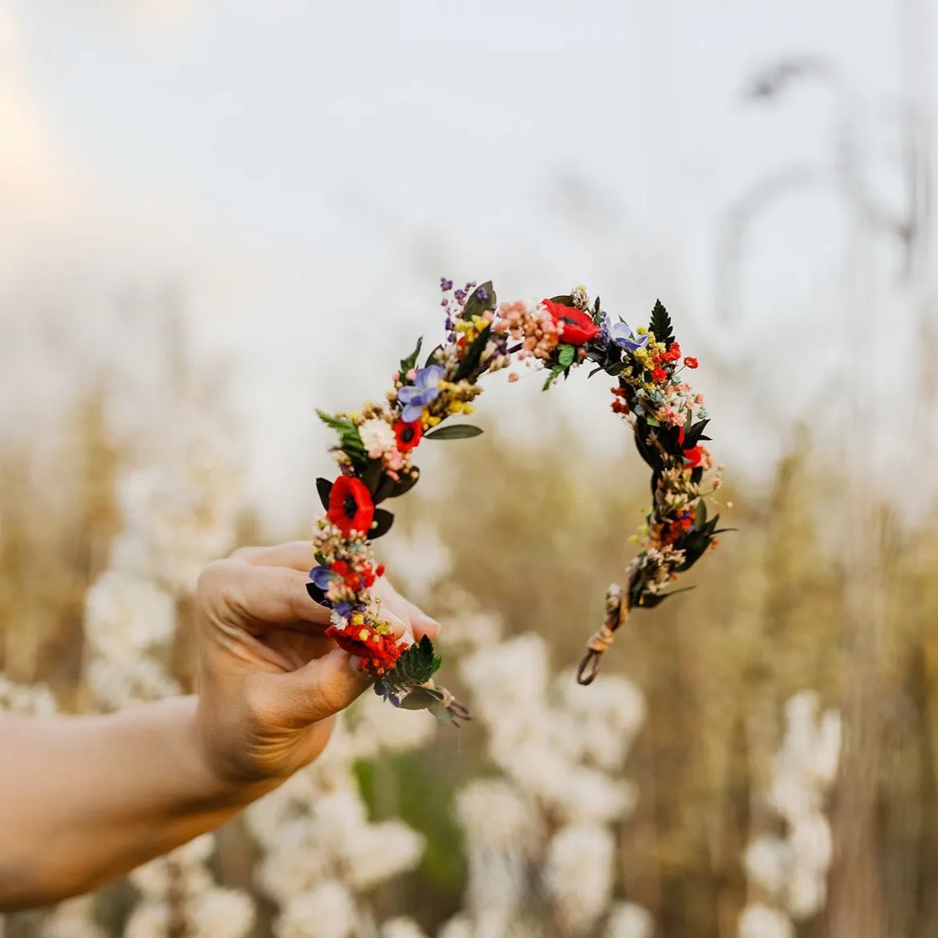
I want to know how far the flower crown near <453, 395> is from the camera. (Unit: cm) 69.1 centimetres.
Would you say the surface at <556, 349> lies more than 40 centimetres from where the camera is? Yes.
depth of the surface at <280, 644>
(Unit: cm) 81.2 centimetres.
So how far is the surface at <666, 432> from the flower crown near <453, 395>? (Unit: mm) 125 millimetres.
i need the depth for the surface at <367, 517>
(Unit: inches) 27.0 inches.
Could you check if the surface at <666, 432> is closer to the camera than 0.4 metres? No.
